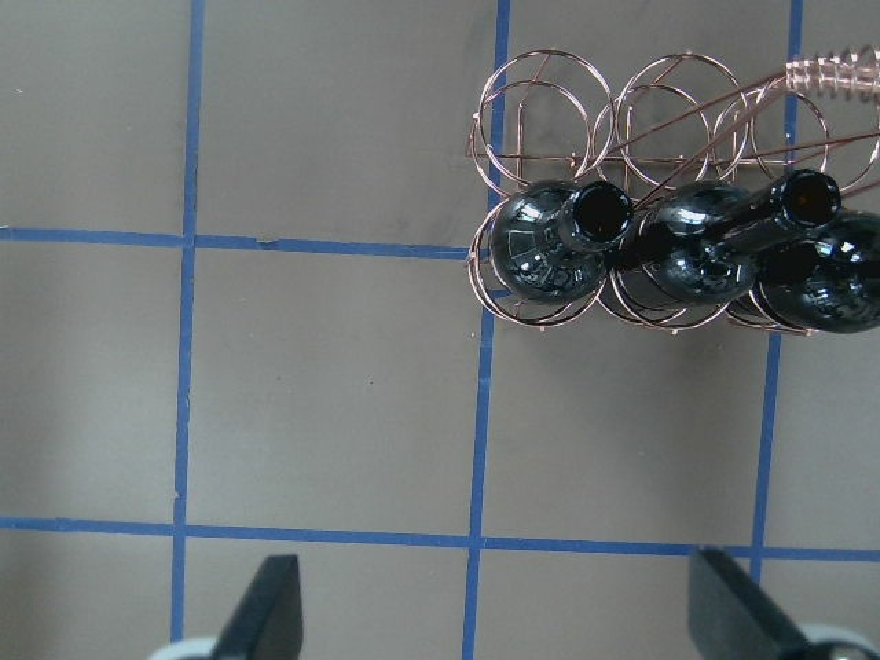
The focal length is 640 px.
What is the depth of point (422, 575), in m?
0.53
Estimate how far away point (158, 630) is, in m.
0.53
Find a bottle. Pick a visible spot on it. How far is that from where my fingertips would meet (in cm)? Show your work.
Where the fingertips would meet: at (491, 564), depth ≈ 16.0 cm
Bottle: at (542, 267), depth ≈ 34.1 cm
Ahead = object depth − fingertip depth = 34.1 − 16.0 = 18.1 cm
Right of the fingertips ≈ 4.0 cm
Down from the fingertips ≈ -9.1 cm
Total distance = √(ahead² + right² + down²) = √(18.1² + 4.0² + (-9.1)²) = 20.6 cm
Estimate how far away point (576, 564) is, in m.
0.53
